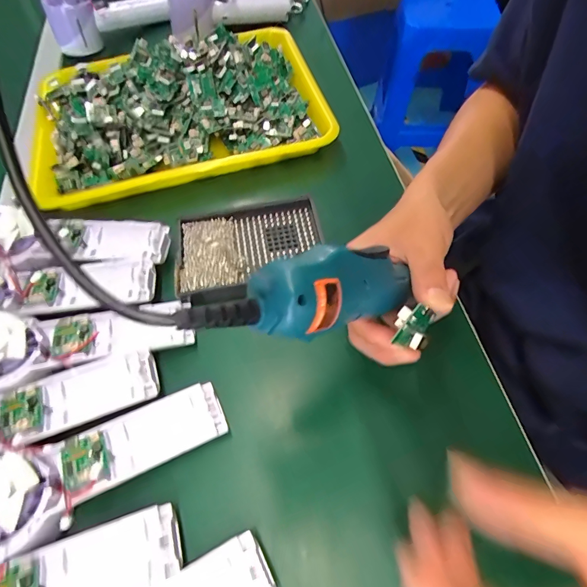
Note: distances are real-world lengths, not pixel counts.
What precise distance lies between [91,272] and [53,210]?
0.102m

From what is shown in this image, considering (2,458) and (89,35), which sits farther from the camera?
(89,35)

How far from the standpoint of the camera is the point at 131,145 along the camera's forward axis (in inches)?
16.08

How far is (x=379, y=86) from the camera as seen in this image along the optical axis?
4.456 ft

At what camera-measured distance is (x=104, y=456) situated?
25.4 cm

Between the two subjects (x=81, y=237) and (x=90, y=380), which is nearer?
(x=90, y=380)

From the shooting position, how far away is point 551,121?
0.274 metres

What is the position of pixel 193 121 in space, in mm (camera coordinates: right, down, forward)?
(-116, -199, 431)

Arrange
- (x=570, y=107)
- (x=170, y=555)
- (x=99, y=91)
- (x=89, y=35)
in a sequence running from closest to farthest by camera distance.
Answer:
(x=170, y=555)
(x=570, y=107)
(x=99, y=91)
(x=89, y=35)

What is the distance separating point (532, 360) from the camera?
14.11 inches

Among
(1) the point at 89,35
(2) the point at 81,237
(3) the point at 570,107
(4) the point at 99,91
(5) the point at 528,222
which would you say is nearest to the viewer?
(3) the point at 570,107

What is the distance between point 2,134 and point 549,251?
1.204 ft

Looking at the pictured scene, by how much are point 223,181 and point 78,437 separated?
287mm

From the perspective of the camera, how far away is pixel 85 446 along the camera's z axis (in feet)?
0.844

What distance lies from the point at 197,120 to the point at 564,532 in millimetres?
466

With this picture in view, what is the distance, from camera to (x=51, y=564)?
0.229 meters

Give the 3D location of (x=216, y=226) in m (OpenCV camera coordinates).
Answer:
(-0.075, -0.065, 0.363)

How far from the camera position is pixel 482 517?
0.169 m

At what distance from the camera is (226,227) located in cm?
36.4

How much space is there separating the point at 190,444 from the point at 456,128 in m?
0.377

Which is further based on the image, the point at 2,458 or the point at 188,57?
the point at 188,57

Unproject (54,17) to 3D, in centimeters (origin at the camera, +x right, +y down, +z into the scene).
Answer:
(-32.4, -37.5, 50.6)

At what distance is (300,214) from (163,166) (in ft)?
0.544
